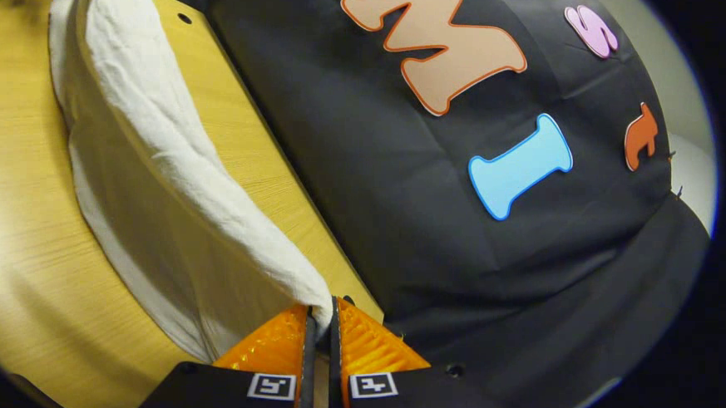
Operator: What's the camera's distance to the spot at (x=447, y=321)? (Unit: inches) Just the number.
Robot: 25.9
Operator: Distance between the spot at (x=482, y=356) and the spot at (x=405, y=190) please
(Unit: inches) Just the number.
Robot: 25.5
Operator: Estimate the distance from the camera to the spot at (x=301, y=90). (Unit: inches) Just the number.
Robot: 22.1
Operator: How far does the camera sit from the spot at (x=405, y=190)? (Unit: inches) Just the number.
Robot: 23.1
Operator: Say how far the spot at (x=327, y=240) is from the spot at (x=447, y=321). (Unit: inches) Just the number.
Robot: 17.1
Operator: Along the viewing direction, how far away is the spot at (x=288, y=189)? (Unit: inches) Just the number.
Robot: 22.4
